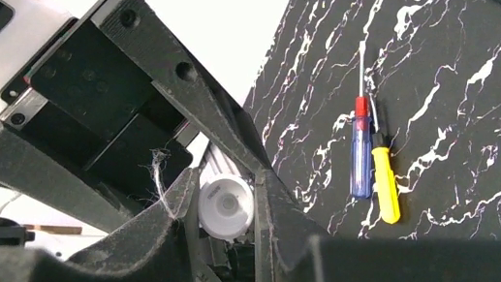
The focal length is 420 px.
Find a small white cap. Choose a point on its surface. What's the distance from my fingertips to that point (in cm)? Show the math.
Where the fingertips would meet: at (228, 177), depth ≈ 14.9 cm
Small white cap: at (225, 196), depth ≈ 13.6 cm
Forward = object depth − fingertip depth = 13.6 − 14.9 = -1.3 cm
Right of the fingertips ≈ 0.0 cm
Down from the fingertips ≈ 0.5 cm
Straight-line distance = √(forward² + right² + down²) = √((-1.3)² + 0.0² + 0.5²) = 1.4 cm
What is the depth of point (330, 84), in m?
0.583
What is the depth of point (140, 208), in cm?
20.7
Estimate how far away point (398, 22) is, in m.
0.492
